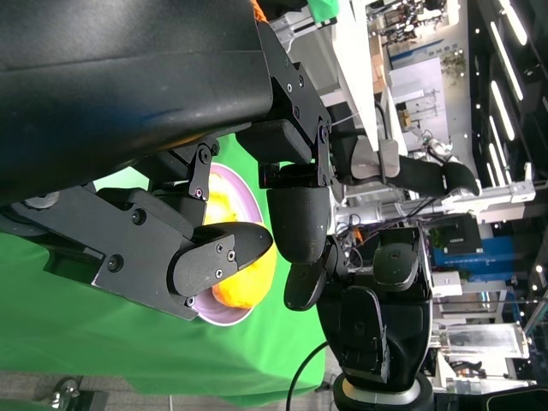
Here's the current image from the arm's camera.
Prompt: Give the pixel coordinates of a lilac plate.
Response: (224, 314)

